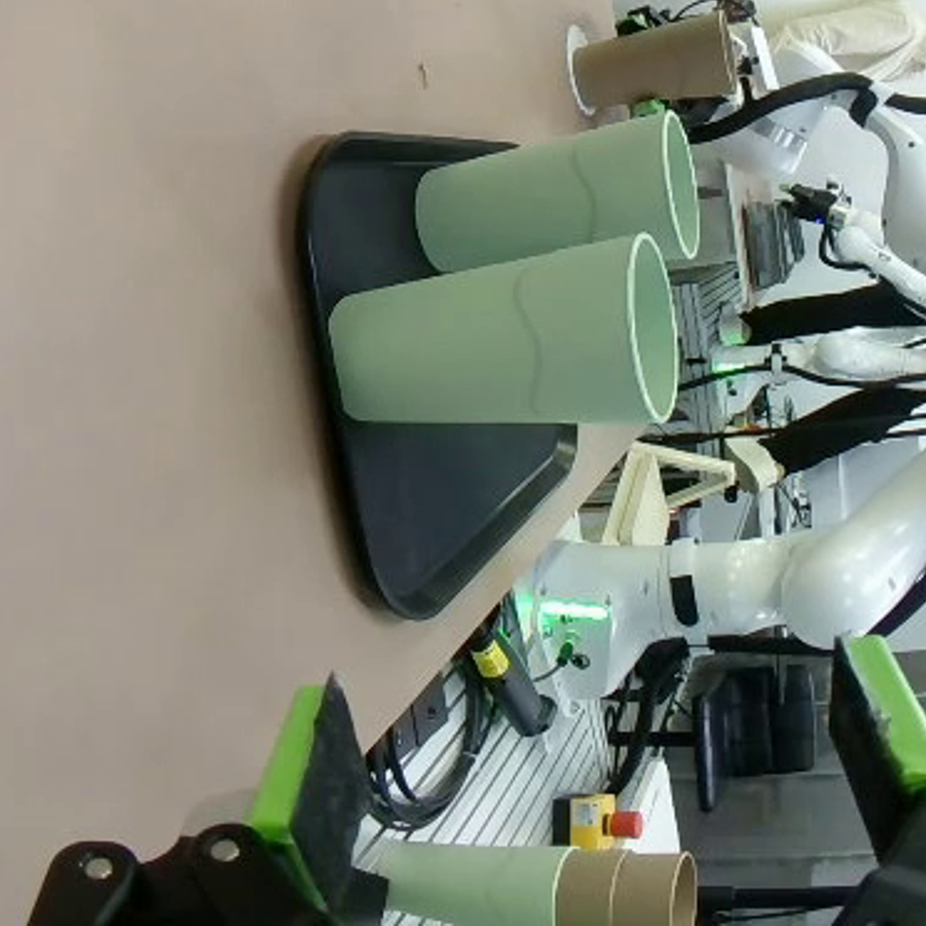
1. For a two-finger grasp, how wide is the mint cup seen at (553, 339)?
Approximately 7.0 centimetres.
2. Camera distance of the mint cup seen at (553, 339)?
Approximately 36.8 centimetres.
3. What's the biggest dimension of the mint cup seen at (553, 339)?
Approximately 16.3 centimetres.
